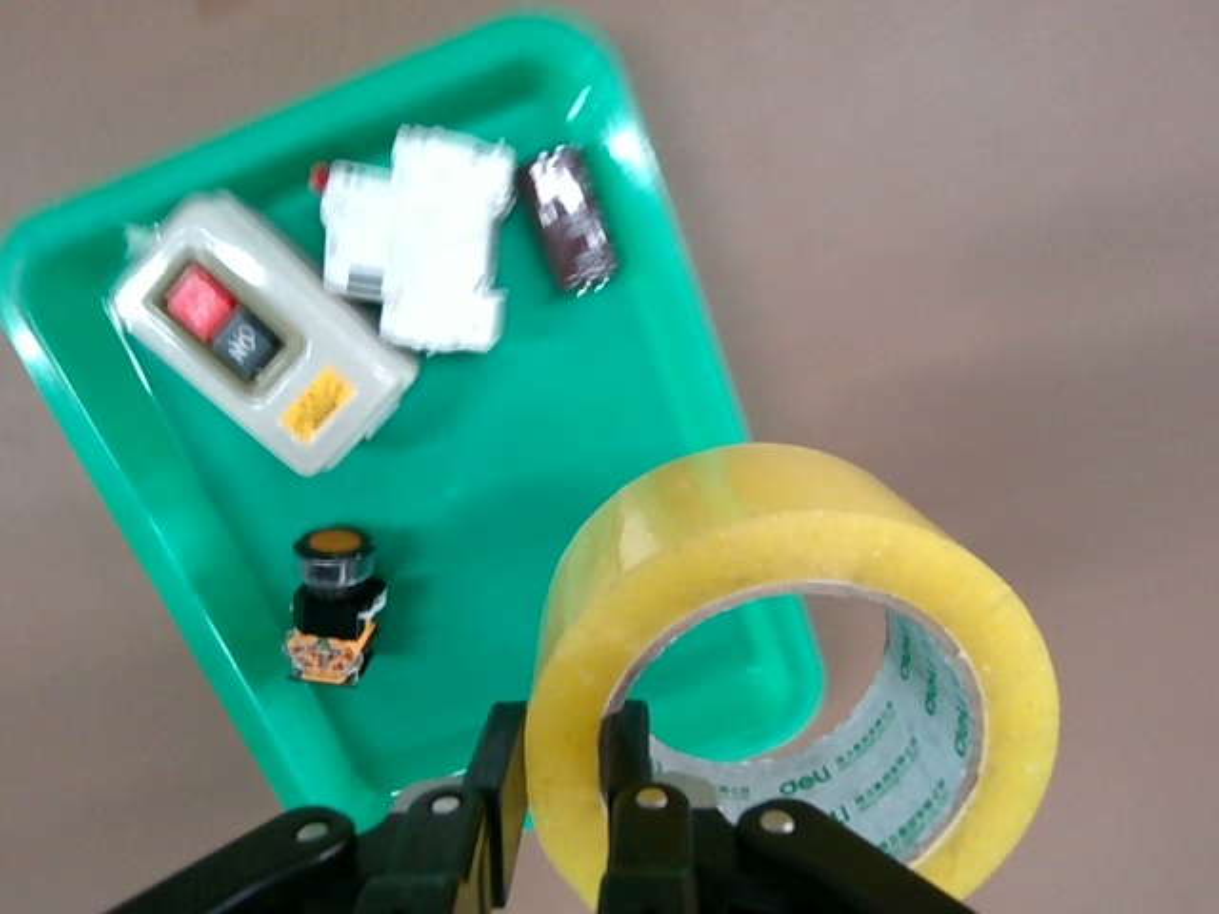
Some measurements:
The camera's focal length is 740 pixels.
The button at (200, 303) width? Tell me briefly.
It measures about 0.022 m.
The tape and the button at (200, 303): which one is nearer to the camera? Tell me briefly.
Looks like the tape.
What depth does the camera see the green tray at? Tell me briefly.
0.328 m.
